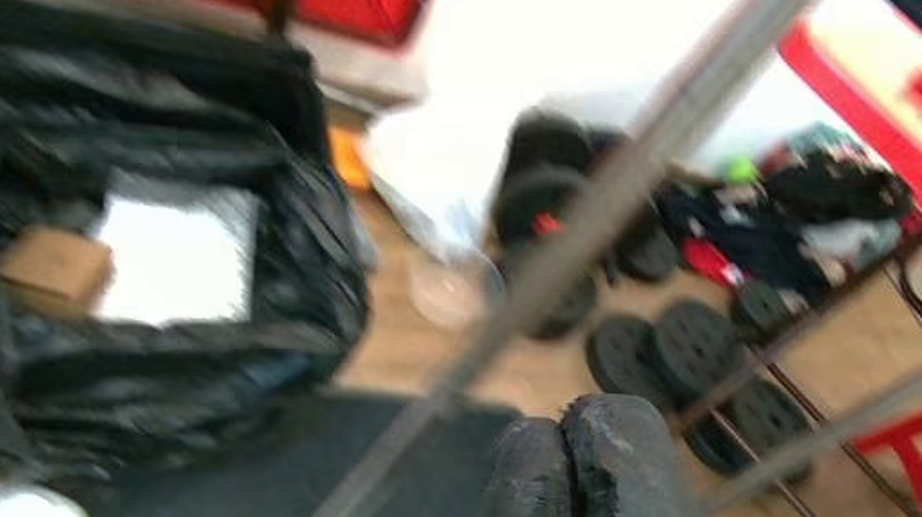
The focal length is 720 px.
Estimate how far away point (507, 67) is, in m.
1.22
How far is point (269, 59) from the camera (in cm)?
89.4
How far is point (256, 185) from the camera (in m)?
0.89
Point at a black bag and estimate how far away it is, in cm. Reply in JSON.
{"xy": [65, 101], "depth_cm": 79.6}
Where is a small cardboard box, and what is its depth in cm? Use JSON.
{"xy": [52, 271], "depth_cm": 75.9}
